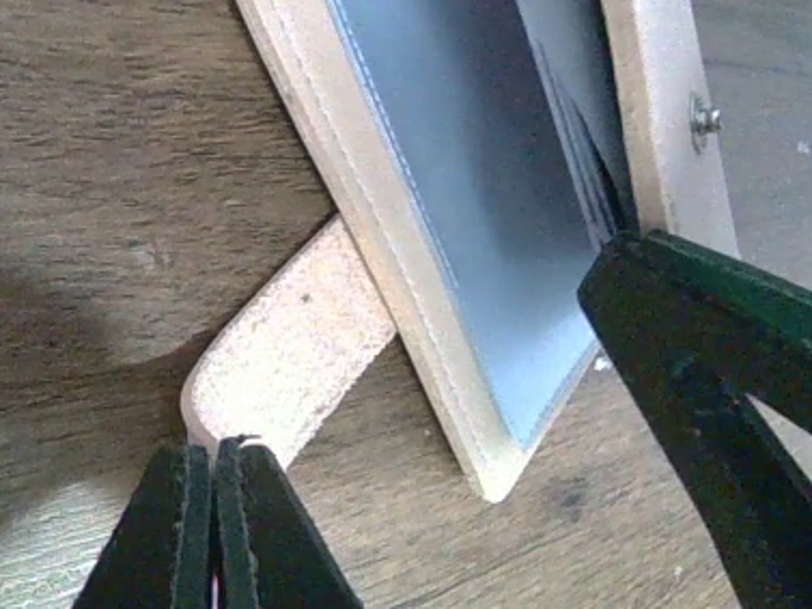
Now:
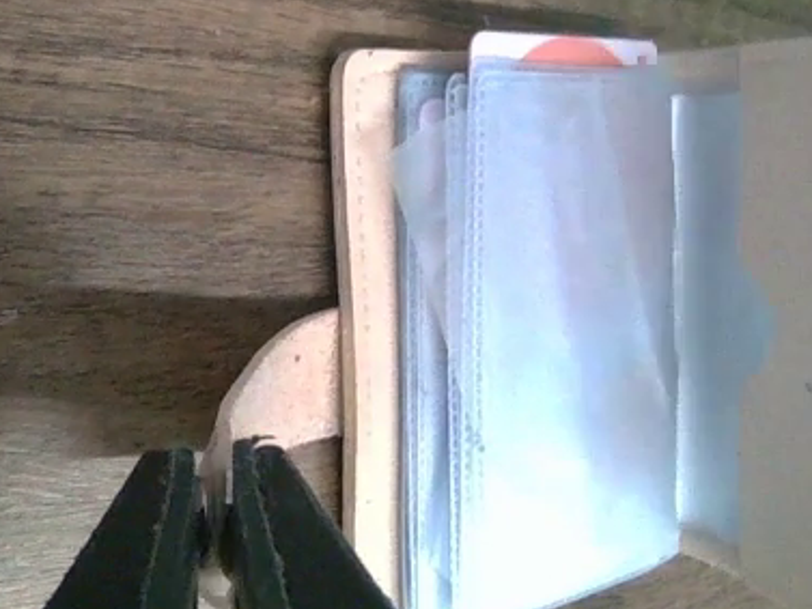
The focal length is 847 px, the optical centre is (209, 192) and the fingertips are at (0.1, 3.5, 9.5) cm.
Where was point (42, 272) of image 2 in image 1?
out of view
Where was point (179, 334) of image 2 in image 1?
[94, 207]
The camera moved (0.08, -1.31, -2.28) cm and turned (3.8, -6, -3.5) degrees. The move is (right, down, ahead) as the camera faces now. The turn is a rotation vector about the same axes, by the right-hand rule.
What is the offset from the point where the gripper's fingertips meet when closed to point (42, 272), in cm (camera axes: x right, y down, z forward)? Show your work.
In image 1: out of view, so can't triangulate
Depth by eye: about 11.5 cm
Right of the camera = (x - centre x) * depth / focal length = (42 - 209) * 11.5 / 847 = -2.3 cm
Down from the camera = (y - centre y) * depth / focal length = (272 - 192) * 11.5 / 847 = 1.1 cm
Offset = (right, down, depth) - fingertips = (-2.3, 1.1, 11.5) - (0.1, 3.5, 9.5) = (-2.4, -2.4, 2.0) cm
Between the fingers? no
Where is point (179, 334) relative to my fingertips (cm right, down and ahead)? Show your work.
In image 1: (94, 207)
Lens distortion: small
Without the rotation = (94, 207) rotated by (-3.8, 6, 3.5) degrees = (181, 259)
Shift in y = 259 - 334 = -75 px
Pixels from centre = 259 - 192 = 67 px
Depth = (focal length * move down - pixels from centre * move ahead) / shift = (847 * (-1.31) - 67 * (-2.28)) / (-75) = (-1109.57 - (-152.76)) / (-75) = -956.81 / (-75) = 12.8 cm
Right of the camera = (x - centre x) * depth / focal length = (179 - 209) * 12.8 / 847 = -0.5 cm
Down from the camera = (y - centre y) * depth / focal length = (334 - 192) * 12.8 / 847 = 2.1 cm
Offset = (right, down, depth) - fingertips = (-0.5, 2.1, 12.8) - (0.1, 3.5, 9.5) = (-0.6, -1.4, 3.3) cm
Between the fingers? no
